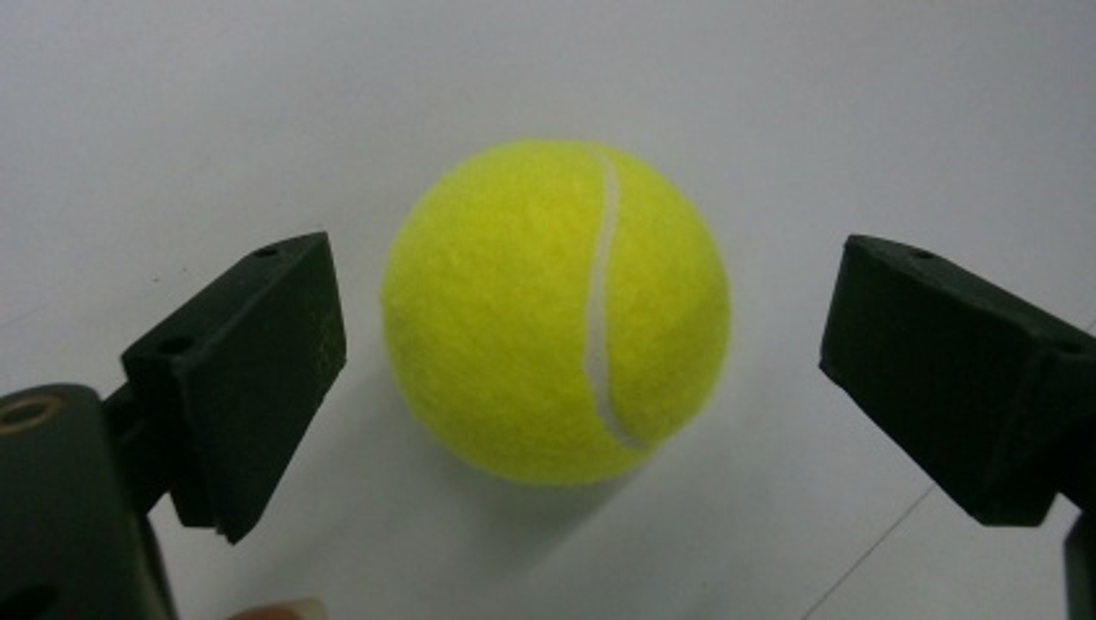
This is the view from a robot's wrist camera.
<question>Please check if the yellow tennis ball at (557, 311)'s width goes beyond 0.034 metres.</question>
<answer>yes</answer>
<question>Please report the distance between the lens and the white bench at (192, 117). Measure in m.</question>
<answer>around 0.146 metres</answer>
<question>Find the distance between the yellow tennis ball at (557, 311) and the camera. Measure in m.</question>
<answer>around 0.080 metres</answer>
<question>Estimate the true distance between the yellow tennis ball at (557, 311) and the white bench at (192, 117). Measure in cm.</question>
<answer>around 12.5 centimetres</answer>
